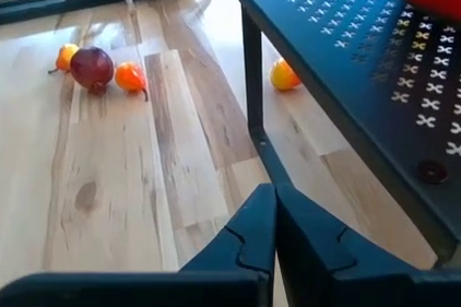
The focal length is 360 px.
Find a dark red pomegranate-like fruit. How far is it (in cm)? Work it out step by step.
Pixel: (91, 61)
Edge pixels: (79, 83), (107, 54)
Size in the image = sqrt((107 - 79)^2 + (83 - 54)^2) = 40 px
Actual size ≈ 4.5 cm
Depth = focal length * actual size / size in the image = 360 * 4.5 / 40 = 40.5 cm
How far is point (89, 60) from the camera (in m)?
0.39
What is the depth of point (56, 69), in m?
0.46
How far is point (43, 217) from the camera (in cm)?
28.4
